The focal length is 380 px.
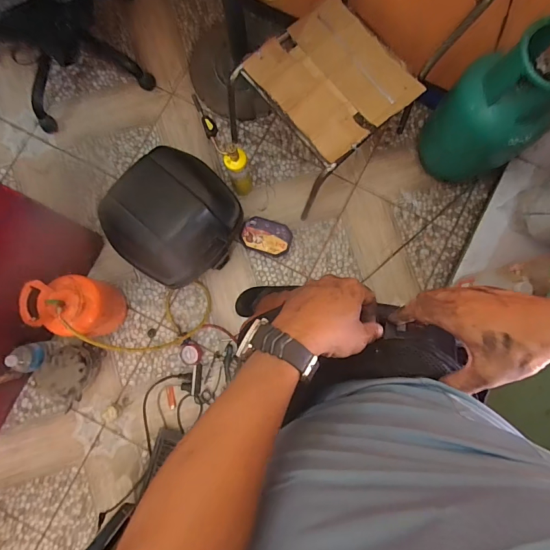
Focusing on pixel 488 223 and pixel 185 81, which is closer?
pixel 488 223

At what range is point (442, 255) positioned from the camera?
1394 mm

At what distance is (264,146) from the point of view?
1.452 meters

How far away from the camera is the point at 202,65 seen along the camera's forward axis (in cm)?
148.3

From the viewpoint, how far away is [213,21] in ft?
4.948

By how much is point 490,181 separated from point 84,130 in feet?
5.021

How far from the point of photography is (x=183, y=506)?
264 millimetres

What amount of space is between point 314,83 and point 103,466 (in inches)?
54.92

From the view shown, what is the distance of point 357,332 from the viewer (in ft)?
1.250

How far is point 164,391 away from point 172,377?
0.181ft

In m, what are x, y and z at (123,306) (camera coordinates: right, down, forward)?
(-0.534, 0.111, 1.345)

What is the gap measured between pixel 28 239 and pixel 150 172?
36.9 centimetres

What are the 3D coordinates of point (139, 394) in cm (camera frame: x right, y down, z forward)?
(-47.1, 41.7, 133.0)

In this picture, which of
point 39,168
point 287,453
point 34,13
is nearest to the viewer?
point 287,453

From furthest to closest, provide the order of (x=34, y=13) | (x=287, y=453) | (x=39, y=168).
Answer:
(x=39, y=168) > (x=34, y=13) > (x=287, y=453)

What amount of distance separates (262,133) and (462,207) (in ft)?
2.629

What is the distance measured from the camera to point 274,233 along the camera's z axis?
1334 mm

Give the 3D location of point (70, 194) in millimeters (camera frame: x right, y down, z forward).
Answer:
(-777, -304, 1449)

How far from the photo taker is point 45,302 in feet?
3.500

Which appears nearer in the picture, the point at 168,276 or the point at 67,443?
the point at 168,276

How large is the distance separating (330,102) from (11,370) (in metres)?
1.248

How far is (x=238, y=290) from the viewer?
1378 mm

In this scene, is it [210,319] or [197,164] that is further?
[210,319]
